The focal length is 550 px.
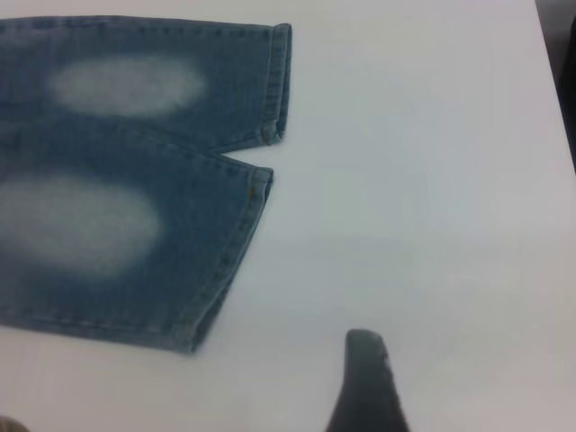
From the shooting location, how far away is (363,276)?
1.462 ft

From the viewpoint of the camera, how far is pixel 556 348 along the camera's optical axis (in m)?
0.400

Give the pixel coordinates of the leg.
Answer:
(116, 242)

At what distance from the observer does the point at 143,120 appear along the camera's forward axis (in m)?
0.558

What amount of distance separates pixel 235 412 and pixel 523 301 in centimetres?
23.2

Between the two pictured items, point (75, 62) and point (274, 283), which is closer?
point (274, 283)

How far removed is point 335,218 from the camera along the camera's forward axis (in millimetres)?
479

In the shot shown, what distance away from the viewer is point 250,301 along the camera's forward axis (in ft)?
1.457

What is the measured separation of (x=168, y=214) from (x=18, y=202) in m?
0.149

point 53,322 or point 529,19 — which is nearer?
point 53,322

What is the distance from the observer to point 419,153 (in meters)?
0.508

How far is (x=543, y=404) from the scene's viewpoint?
0.380 meters

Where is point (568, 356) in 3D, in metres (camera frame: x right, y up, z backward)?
(0.205, -0.098, -0.396)

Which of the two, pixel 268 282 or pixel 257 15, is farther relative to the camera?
pixel 257 15

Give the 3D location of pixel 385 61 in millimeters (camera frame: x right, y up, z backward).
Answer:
(107, 167, -576)

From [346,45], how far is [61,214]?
0.341m

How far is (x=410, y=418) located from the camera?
38.4cm

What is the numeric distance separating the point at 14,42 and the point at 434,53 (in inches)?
18.45
